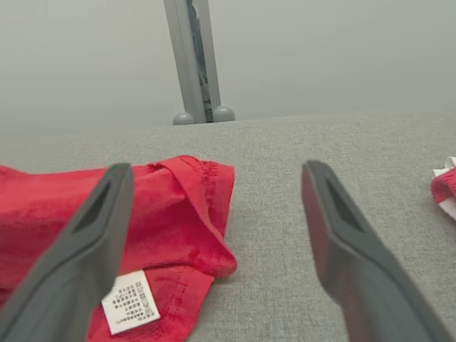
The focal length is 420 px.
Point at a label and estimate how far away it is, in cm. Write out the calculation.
Position in the image: (131, 310)
Endpoints: (103, 310), (150, 293)
Apparent size = √((150 − 103)² + (310 − 293)²) = 50 px
Real size ≈ 2.5 cm
Distance from the camera = focal length × real size ÷ apparent size = 420 × 2.5 ÷ 50 = 21.0 cm
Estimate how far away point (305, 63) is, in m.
0.710
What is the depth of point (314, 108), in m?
0.751
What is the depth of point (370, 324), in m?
0.067
